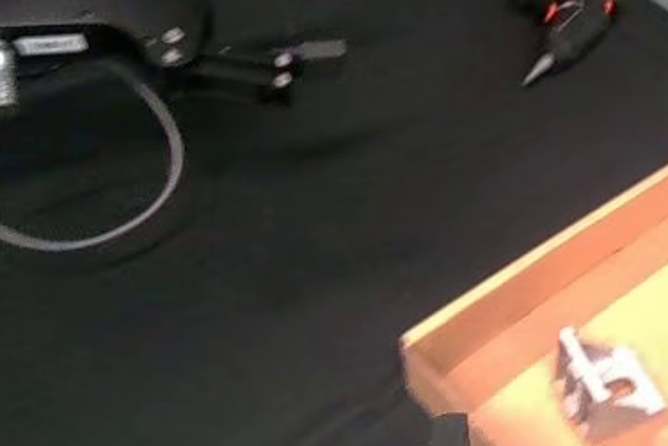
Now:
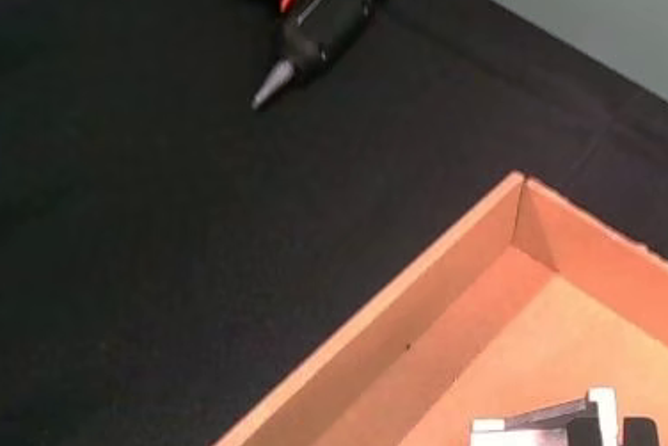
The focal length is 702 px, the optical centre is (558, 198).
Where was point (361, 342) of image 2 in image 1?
[599, 227]
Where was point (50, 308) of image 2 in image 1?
[399, 188]
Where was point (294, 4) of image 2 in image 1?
[555, 17]
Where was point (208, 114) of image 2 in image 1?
[492, 85]
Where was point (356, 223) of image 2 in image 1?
[588, 168]
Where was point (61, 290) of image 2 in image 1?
[405, 179]
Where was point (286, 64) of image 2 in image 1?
[550, 57]
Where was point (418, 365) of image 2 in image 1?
[626, 261]
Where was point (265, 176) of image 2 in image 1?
[529, 130]
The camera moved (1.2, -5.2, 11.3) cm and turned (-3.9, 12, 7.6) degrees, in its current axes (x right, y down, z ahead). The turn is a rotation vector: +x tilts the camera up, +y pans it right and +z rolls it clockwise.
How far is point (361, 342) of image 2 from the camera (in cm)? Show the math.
Same point in image 1: (599, 227)
Lens distortion: small
Corrected for the turn = (599, 227) rotated by (3.9, -12, -7.6) degrees = (452, 183)
Shift in y = 183 - 342 = -159 px
Pixels from centre = 183 - 198 = -15 px
Depth = (focal length * move down - pixels from centre * move ahead) / shift = (702 * (-5.2) - (-15) * 11.3) / (-159) = (-3650.4 - (-169.5)) / (-159) = -3480.9 / (-159) = 21.9 cm
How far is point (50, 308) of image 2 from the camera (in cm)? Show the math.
Same point in image 1: (399, 188)
Lens distortion: small
Corrected for the turn = (399, 188) rotated by (3.9, -12, -7.6) degrees = (231, 171)
Shift in x = 231 - 50 = 181 px
Pixels from centre = 231 - 558 = -327 px
Depth = (focal length * move right - pixels from centre * move ahead) / shift = (702 * 1.2 - (-327) * 11.3) / 181 = (842.4 - (-3695.1)) / 181 = 4537.5 / 181 = 25.1 cm
